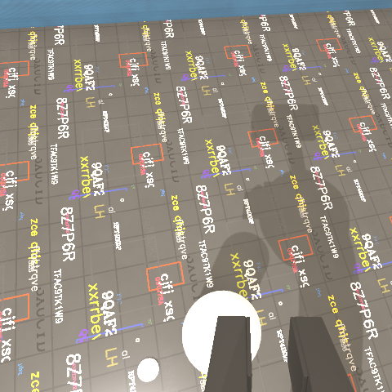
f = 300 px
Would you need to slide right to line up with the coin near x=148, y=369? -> no
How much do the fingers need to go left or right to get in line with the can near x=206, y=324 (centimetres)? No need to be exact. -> 3 cm left or so.
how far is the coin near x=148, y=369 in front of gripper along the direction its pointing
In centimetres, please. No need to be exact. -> 15 cm more.
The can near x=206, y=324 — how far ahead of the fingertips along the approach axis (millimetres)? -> Close to 86 mm.
